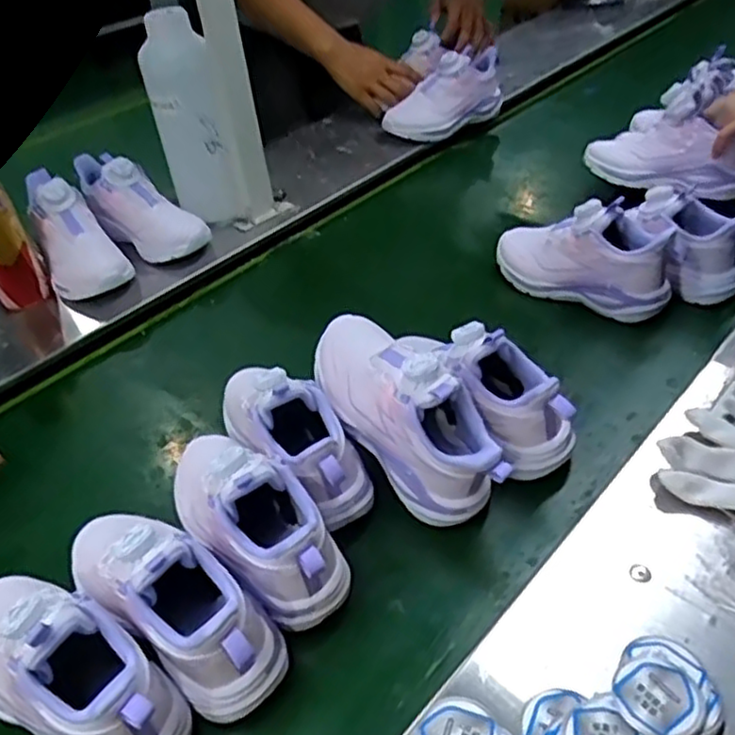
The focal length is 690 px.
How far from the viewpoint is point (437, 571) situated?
0.53 metres

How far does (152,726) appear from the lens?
419mm

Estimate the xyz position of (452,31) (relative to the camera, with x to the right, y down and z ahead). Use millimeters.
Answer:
(147, -577, 1185)

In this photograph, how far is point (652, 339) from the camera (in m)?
0.73

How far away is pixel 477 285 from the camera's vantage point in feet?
2.76

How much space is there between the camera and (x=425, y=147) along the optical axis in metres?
1.12

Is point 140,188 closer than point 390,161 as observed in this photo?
Yes

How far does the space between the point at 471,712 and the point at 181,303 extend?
1.970ft

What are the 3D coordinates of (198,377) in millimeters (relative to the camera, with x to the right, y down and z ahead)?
(-183, 11, 747)

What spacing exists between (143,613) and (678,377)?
1.700 feet

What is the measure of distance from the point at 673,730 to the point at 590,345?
0.43 m

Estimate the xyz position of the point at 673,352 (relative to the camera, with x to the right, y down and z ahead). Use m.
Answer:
(0.312, -0.015, 0.704)

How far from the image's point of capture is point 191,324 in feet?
2.77

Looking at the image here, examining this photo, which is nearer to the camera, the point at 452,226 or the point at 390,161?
the point at 452,226

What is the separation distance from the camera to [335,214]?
1004mm

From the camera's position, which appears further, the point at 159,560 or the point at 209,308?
the point at 209,308

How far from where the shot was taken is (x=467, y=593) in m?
0.51

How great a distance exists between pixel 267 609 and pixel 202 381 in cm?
30.9

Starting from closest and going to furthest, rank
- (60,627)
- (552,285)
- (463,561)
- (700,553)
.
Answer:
(60,627) < (700,553) < (463,561) < (552,285)

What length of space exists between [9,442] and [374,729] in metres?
0.48

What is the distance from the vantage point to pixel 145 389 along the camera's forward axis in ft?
2.57

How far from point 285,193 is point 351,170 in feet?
0.39

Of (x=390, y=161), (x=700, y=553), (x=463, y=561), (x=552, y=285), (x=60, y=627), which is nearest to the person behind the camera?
(x=60, y=627)
